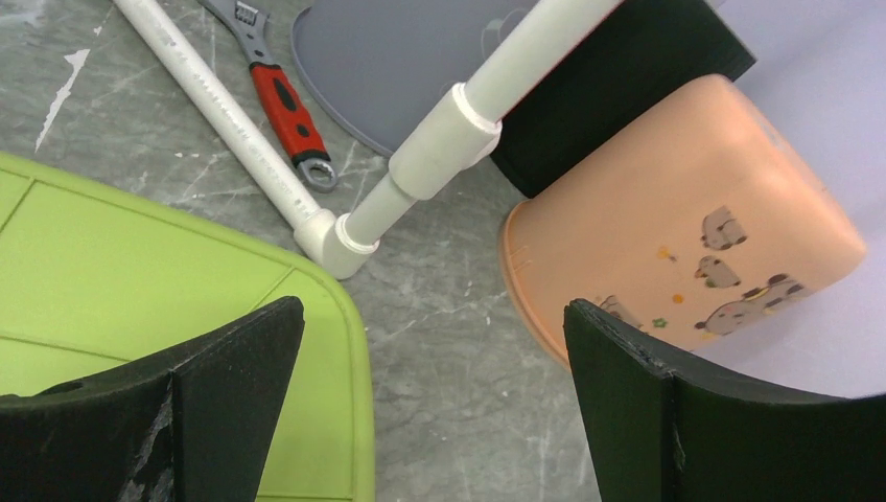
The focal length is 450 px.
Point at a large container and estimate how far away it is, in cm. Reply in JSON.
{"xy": [691, 230], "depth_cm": 34.3}
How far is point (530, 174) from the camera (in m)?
0.572
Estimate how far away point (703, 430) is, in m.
0.068
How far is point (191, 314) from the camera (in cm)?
18.7
